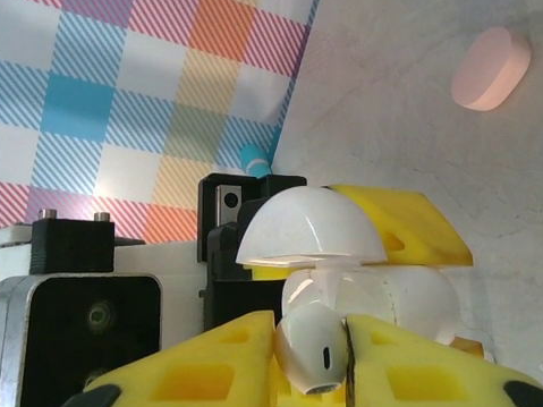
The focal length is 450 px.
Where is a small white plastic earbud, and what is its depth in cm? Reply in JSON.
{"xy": [311, 338], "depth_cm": 8.2}
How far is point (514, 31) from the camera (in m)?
0.319
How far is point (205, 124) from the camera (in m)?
0.724
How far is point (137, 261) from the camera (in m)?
0.157
